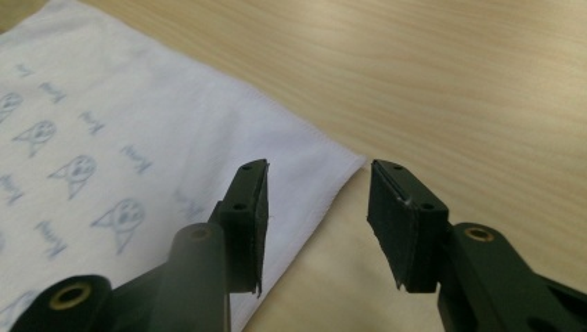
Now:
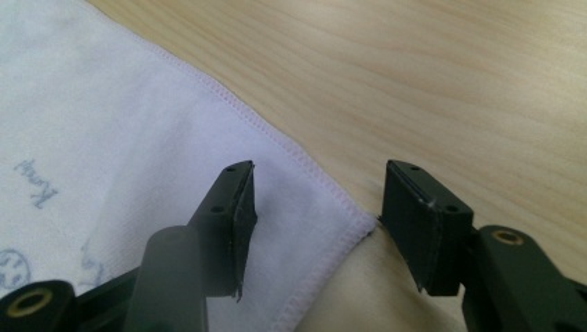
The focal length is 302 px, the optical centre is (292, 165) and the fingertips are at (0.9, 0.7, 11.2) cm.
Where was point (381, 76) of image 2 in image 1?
[381, 80]
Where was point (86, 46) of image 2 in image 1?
[156, 68]
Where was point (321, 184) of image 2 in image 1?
[330, 148]
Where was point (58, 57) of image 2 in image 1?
[137, 77]
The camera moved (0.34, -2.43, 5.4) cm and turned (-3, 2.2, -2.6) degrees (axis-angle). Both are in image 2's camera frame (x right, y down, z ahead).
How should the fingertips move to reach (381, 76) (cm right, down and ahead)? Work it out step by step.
In image 1: (381, 80)
Lens distortion: small
Corrected for the turn = (381, 80) rotated by (3, -2.2, 2.6) degrees = (374, 68)
Shift in y = 68 - 76 = -8 px, too small to triangulate
Depth by eye ≈ 14.5 cm
Right of the camera = (x - centre x) · depth / focal length = (381 - 292) · 14.5 / 302 = 4.3 cm
Down from the camera = (y - centre y) · depth / focal length = (76 - 165) · 14.5 / 302 = -4.3 cm
From the fingertips = (right, down, depth) - fingertips = (4.3, -4.3, 14.5) - (0.9, 0.7, 11.2) = (3.4, -5.0, 3.3) cm
If I closed now, would that point be between the fingertips? no
